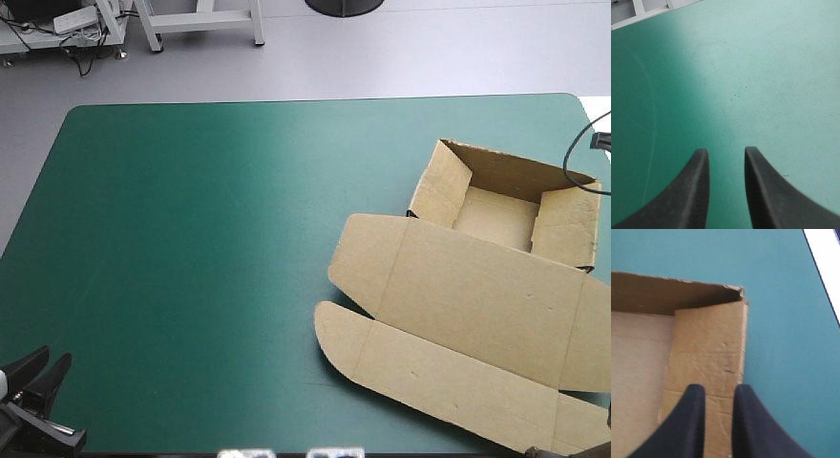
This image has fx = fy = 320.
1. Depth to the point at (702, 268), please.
39.9 cm
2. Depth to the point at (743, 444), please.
9.1 cm
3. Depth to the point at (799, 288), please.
39.1 cm
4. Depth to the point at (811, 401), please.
37.0 cm
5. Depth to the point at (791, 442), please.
8.3 cm
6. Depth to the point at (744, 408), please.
9.9 cm
